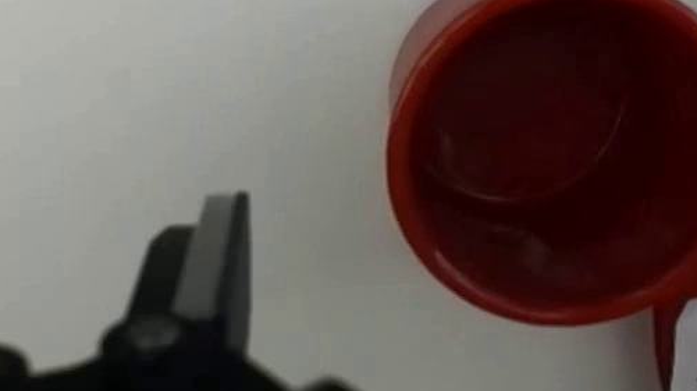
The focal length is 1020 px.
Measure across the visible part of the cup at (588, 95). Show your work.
Physical size ≈ 8.7 cm
Opposite edges: (422, 262), (681, 3)
Size in the image = sqrt((681 - 422)^2 + (262 - 3)^2) = 366 px
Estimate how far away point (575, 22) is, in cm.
31.2
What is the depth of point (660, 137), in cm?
28.9
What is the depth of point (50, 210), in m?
0.34
